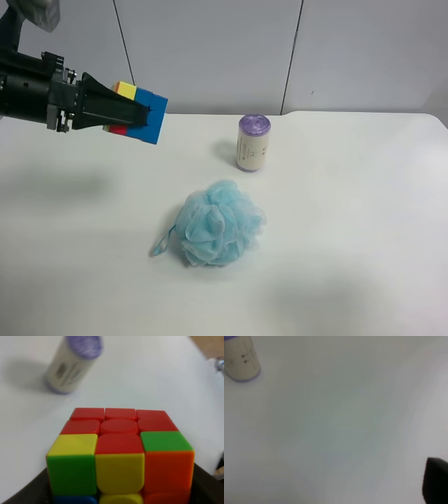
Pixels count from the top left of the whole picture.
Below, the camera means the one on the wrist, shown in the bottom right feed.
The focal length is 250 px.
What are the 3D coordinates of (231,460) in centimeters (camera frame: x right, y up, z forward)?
(-18.0, -6.9, 43.1)

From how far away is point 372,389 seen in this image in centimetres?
53.4

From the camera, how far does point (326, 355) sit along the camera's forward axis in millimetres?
600

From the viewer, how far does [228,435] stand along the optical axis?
462 mm

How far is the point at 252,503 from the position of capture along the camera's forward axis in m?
0.39

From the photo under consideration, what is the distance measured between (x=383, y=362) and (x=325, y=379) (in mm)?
146

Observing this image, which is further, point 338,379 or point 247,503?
point 338,379

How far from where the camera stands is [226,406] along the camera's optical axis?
504 mm

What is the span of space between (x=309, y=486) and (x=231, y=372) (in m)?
0.29

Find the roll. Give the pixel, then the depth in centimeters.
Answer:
(236,351), 47.4 centimeters

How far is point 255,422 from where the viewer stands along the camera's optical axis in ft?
1.57

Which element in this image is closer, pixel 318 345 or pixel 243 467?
pixel 243 467

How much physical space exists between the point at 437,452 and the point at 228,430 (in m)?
0.39

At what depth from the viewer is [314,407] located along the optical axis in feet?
1.65

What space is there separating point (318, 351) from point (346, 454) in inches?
11.44

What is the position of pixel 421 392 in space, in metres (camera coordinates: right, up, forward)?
(0.184, 0.059, 0.529)

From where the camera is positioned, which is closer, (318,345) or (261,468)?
(261,468)

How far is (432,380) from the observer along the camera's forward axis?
1.805 ft
